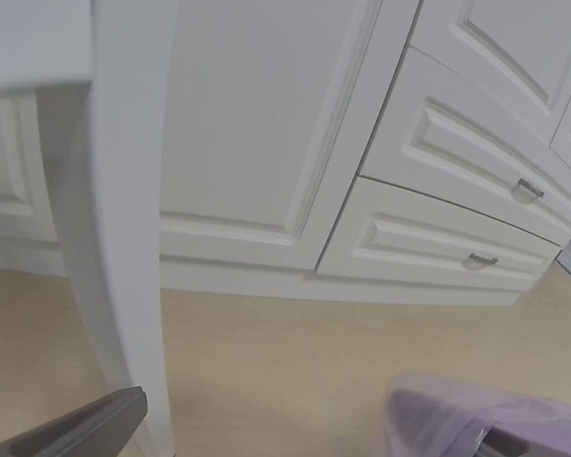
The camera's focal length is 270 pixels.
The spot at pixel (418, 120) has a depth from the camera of 346 millimeters.
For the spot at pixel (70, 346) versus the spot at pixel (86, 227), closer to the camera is the spot at pixel (86, 227).
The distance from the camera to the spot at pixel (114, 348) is 87 millimeters.
